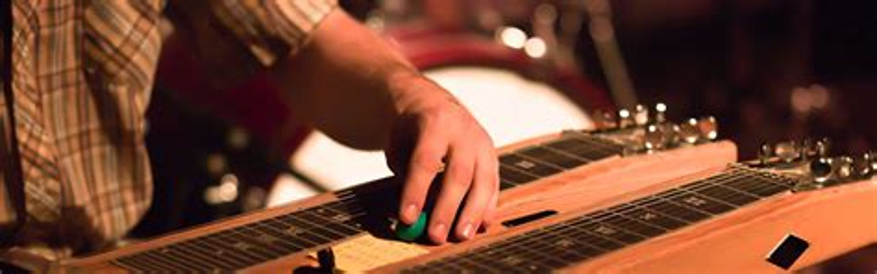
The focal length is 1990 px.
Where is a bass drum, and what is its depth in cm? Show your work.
Location: (476, 86)
Edge pixels: (276, 182), (580, 74)
Apparent span = √((580 − 276)² + (182 − 74)²) = 323 px
Real span ≈ 50.0 cm
Depth = focal length × real span ÷ apparent span = 1990 × 50.0 ÷ 323 = 308.0 cm
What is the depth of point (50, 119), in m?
1.86
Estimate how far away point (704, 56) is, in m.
4.07
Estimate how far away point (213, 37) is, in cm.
208.1
